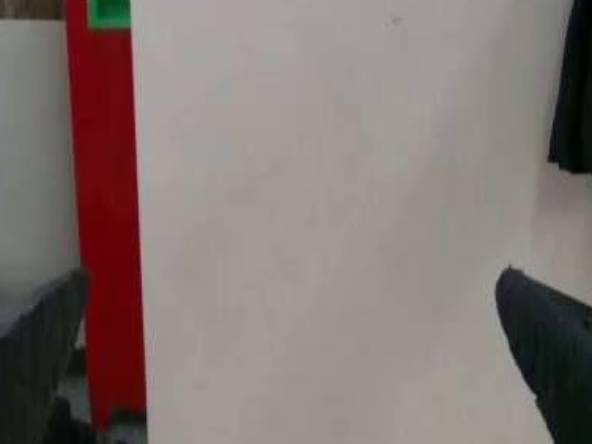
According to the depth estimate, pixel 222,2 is 52.6 centimetres from the camera.
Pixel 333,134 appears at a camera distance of 53.2 centimetres.
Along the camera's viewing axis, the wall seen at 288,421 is 60.3 centimetres out.
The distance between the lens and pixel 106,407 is 80.5 centimetres.
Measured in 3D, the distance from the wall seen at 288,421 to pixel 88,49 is 46.9 centimetres.
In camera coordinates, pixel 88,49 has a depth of 70.9 centimetres.
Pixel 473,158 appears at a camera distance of 51.5 centimetres.
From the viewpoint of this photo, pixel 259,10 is 52.1 centimetres away.
